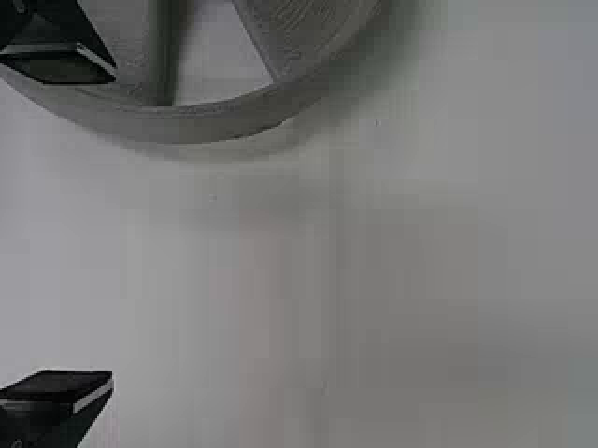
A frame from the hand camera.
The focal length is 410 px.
In this image, the depth of pixel (326, 294) is roughly 10 inches.
In this image, the depth of pixel (520, 120) is roughly 11 inches.
In this image, the depth of pixel (94, 318) is roughly 10 inches.
In this image, the depth of pixel (64, 303) is roughly 10 inches.
In this image, the depth of pixel (150, 381) is roughly 10 inches.
In this image, the depth of pixel (271, 144) is roughly 10 inches.
